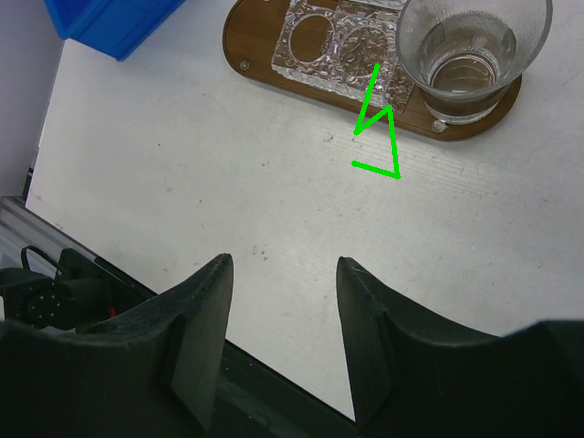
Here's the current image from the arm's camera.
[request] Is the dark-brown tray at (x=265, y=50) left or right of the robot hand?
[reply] left
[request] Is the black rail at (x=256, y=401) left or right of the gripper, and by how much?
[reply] left 3.7 centimeters
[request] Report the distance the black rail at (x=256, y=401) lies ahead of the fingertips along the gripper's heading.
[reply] 2.4 centimeters
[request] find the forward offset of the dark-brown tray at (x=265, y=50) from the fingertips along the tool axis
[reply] 30.5 centimeters
